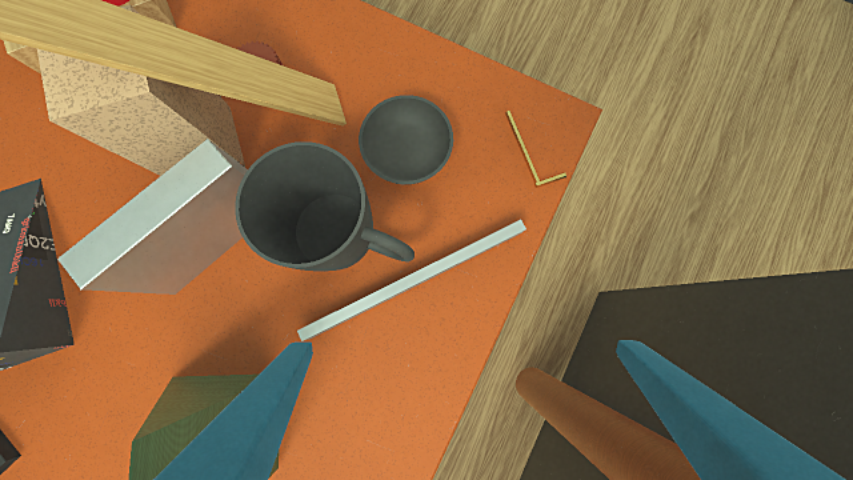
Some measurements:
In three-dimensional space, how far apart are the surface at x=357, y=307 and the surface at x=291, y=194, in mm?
111
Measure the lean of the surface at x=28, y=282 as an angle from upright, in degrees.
0
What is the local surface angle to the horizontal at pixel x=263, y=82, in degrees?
53
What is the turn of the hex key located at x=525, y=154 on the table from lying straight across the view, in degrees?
70
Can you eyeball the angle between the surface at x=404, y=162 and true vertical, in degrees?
90
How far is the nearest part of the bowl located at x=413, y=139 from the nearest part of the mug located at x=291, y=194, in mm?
23
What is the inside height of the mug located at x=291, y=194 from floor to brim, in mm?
96
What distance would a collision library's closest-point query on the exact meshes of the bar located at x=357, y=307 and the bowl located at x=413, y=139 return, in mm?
69
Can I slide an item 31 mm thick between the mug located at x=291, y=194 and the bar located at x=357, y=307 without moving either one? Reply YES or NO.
NO.
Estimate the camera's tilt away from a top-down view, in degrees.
10
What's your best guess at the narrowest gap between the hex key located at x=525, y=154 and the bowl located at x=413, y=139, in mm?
63
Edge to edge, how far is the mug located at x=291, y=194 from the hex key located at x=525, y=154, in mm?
140
